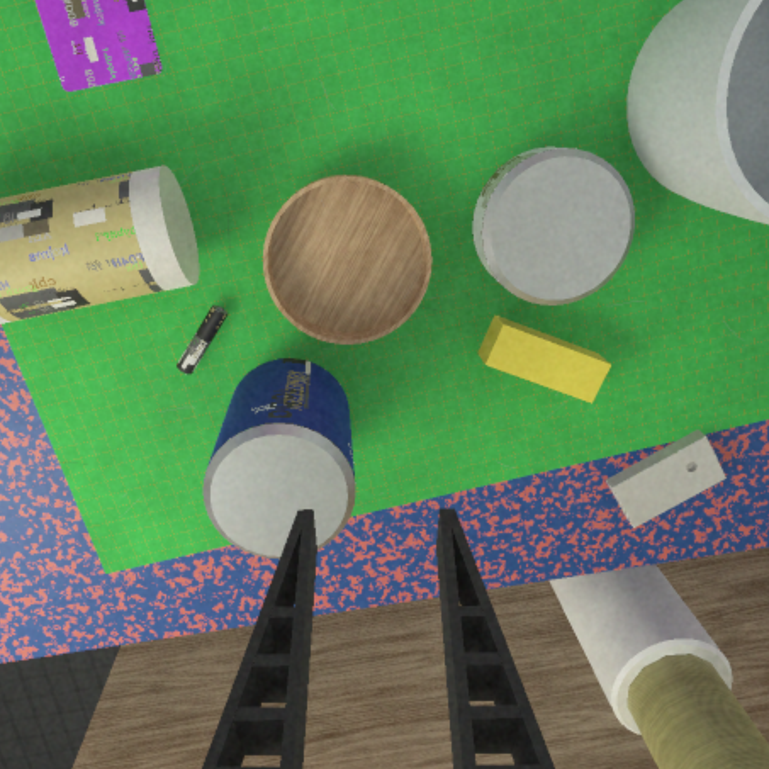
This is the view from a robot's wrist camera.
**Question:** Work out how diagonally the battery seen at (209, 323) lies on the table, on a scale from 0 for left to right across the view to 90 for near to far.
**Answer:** 56°

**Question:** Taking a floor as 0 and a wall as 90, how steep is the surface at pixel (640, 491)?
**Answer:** 0°

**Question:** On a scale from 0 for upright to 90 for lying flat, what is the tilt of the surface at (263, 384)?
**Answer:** 0°

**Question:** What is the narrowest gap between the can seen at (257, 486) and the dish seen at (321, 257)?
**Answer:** 2.0 cm

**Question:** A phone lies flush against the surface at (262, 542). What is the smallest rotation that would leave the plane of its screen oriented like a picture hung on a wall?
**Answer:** 89°

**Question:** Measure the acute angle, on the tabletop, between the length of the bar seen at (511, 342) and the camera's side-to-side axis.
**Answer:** 21°

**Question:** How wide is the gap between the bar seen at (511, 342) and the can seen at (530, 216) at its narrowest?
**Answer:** 1.8 cm

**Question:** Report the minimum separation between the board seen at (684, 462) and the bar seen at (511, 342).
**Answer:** 6.8 cm

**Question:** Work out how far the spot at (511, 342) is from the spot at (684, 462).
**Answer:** 15.1 cm

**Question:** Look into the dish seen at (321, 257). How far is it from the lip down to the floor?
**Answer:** 1.7 cm

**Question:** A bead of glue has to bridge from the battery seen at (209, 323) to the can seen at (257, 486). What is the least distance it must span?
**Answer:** 2.7 cm

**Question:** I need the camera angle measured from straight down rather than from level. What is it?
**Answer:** 20°

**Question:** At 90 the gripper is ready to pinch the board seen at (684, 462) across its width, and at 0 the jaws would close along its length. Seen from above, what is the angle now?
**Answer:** 31°

